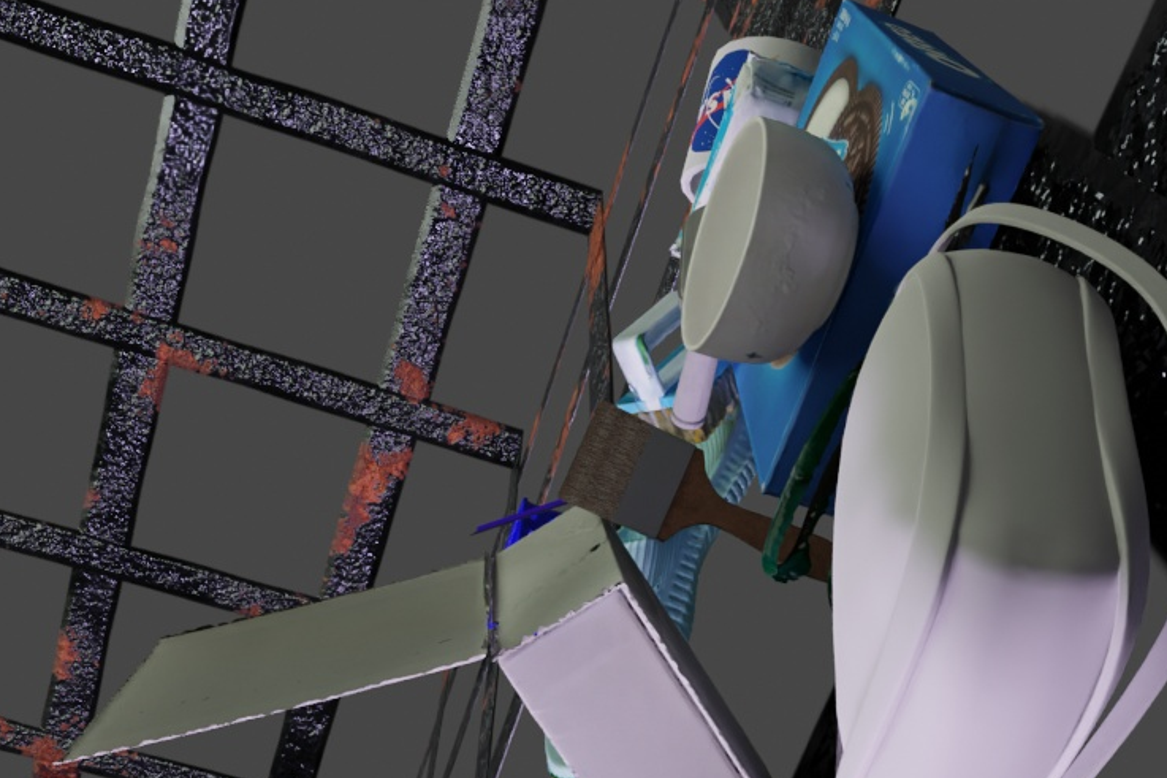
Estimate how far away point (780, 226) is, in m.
0.602
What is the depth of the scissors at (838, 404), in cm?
58.6
